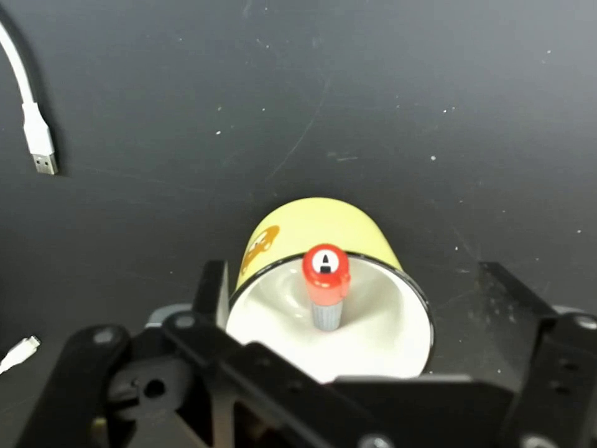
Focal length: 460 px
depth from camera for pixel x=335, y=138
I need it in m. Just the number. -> 0.256
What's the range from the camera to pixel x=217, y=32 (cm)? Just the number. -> 23.3
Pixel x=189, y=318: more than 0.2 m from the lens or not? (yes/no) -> no
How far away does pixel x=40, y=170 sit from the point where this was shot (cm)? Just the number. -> 25.4
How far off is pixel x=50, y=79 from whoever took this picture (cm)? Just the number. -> 23.9
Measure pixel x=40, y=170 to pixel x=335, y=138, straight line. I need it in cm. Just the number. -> 17.0
